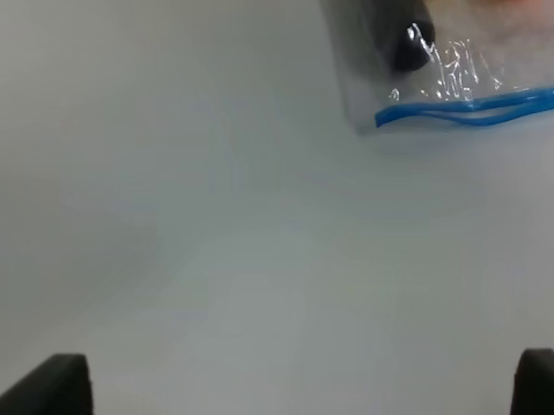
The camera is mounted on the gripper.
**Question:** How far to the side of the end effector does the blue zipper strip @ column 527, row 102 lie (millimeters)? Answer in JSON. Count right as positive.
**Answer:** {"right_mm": 153}

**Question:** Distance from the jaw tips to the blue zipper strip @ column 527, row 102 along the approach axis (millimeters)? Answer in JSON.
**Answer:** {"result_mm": 348}

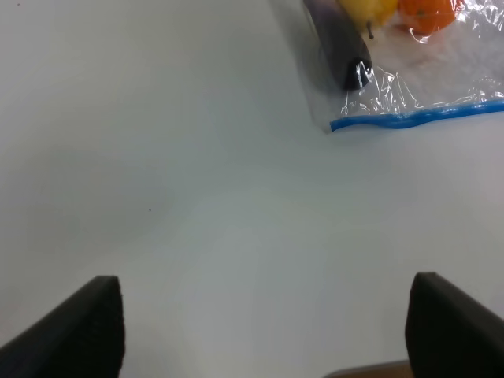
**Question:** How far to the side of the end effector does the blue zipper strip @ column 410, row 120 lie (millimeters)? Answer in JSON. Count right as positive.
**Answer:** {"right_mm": 136}

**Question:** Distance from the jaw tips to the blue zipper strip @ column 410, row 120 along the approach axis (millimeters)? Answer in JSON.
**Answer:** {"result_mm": 315}

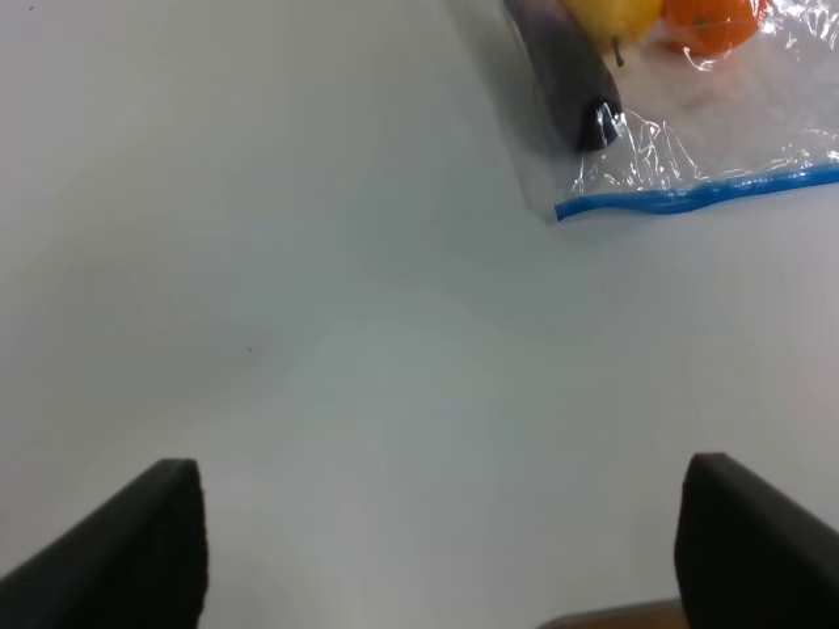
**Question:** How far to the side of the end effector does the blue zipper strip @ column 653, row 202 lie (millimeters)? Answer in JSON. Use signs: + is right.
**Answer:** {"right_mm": 121}

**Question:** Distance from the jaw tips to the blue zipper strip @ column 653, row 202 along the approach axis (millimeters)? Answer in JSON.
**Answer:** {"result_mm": 317}

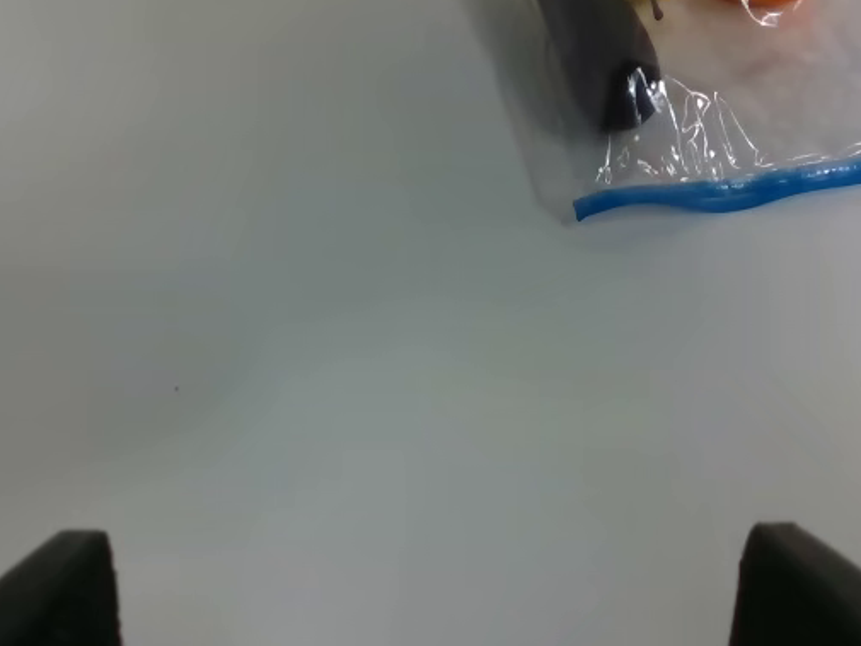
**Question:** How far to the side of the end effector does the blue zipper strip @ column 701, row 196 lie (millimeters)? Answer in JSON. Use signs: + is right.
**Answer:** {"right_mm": 120}

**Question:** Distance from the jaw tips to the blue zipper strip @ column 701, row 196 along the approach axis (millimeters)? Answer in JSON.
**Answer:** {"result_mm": 316}

